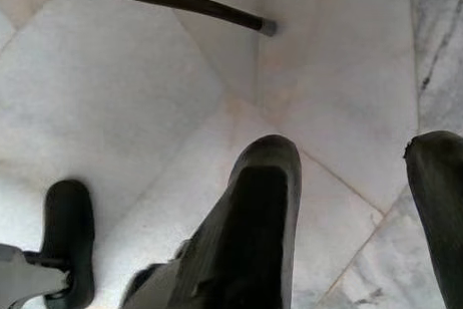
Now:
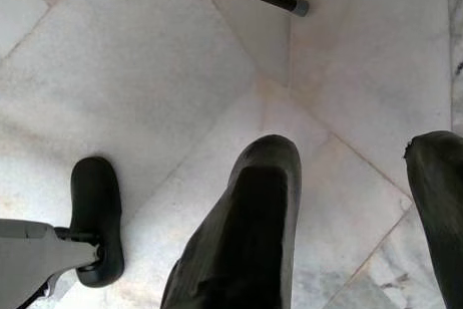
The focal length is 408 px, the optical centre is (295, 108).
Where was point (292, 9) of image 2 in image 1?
[259, 29]
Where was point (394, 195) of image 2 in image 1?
[365, 210]
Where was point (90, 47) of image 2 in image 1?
[59, 70]
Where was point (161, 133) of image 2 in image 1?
[132, 155]
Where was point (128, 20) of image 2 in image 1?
[97, 43]
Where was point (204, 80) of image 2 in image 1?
[174, 101]
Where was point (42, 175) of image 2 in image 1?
[9, 200]
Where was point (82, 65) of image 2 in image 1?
[51, 89]
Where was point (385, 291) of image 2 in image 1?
[359, 307]
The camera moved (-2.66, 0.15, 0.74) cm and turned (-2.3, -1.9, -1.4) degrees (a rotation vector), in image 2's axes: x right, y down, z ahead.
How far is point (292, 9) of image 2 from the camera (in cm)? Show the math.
In image 1: (259, 29)
Lens distortion: small
Without the rotation = (259, 29) rotated by (2.3, 1.9, 1.4) degrees = (275, 11)
Shift in x = 275 - 292 = -17 px
Pixels from centre = 275 - 295 = -20 px
Depth = (focal length * move right - pixels from centre * move ahead) / shift = (408 * (-2.66) - (-20) * 0.74) / (-17) = (-1085.28 - (-14.8)) / (-17) = -1070.48 / (-17) = 63.0 cm
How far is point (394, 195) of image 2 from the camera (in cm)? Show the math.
In image 1: (365, 210)
Lens distortion: small
Without the rotation = (365, 210) rotated by (2.3, 1.9, 1.4) degrees = (376, 195)
Shift in x = 376 - 394 = -18 px
Pixels from centre = 376 - 295 = 81 px
Depth = (focal length * move right - pixels from centre * move ahead) / shift = (408 * (-2.66) - 81 * 0.74) / (-18) = (-1085.28 - 59.94) / (-18) = -1145.22 / (-18) = 63.6 cm
